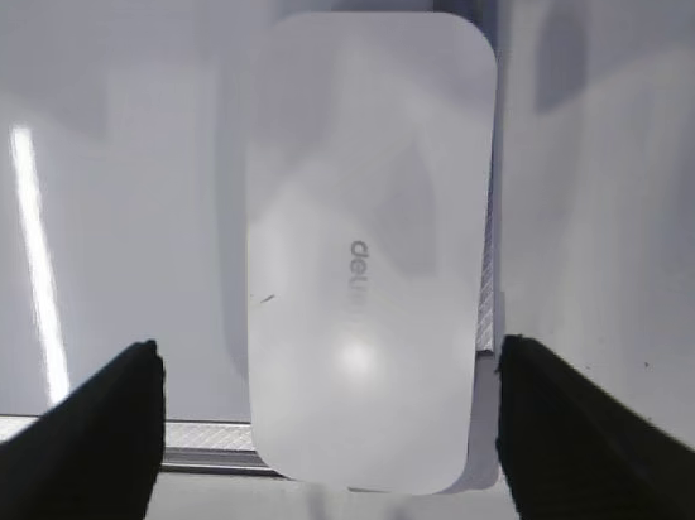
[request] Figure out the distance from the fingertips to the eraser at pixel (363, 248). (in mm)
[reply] 45
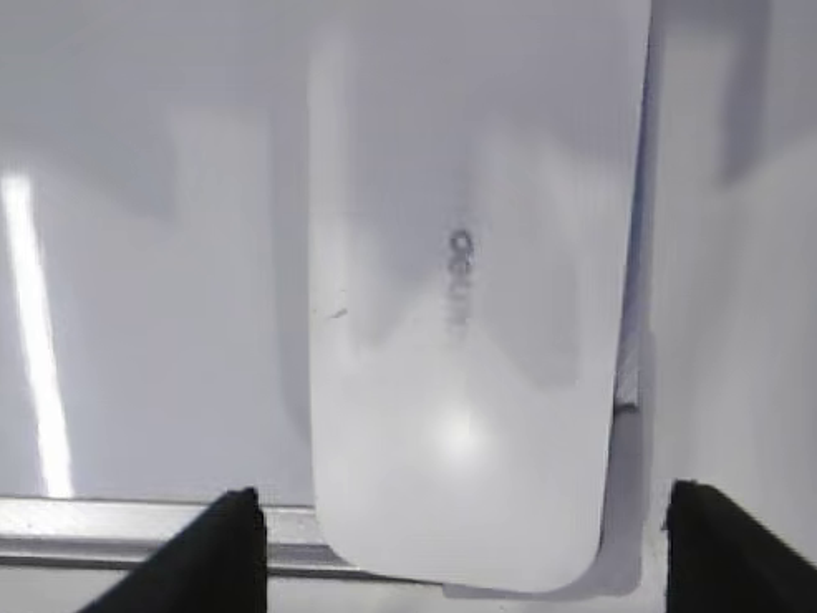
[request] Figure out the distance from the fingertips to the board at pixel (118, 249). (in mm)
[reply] 129
